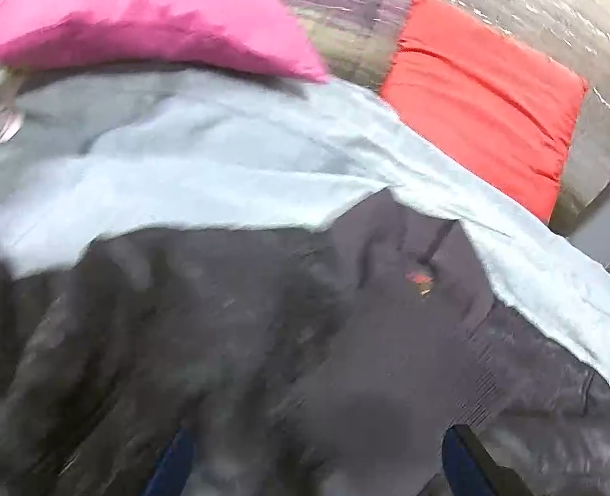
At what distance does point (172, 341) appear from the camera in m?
0.221

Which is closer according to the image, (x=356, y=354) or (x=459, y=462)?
(x=459, y=462)

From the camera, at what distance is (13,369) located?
6.16 inches

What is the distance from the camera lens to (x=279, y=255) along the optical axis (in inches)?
11.68

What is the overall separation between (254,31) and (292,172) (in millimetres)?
168

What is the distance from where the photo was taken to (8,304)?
0.616 ft

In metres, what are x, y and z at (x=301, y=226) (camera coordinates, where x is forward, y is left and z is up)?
(0.333, 0.003, 0.018)

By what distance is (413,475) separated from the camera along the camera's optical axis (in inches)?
6.85

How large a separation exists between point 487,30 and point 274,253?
2.311ft

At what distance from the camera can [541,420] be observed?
245mm

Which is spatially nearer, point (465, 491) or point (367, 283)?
point (465, 491)

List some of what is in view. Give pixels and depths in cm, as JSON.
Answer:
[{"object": "large dark shiny jacket", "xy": [254, 348], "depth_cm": 23.5}, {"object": "pink cushion", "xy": [142, 17], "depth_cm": 31.5}, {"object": "red cushion", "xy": [485, 98], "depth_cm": 62.9}, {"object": "light blue sheet", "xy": [204, 173], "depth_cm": 37.4}]

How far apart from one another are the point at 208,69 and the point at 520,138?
1.811ft

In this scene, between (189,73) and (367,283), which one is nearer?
(367,283)

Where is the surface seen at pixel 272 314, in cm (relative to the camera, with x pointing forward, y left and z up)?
(25.7, 2.2, -4.5)

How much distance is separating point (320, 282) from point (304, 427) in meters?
0.118

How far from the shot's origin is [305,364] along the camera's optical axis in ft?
0.772

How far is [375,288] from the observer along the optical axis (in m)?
0.299
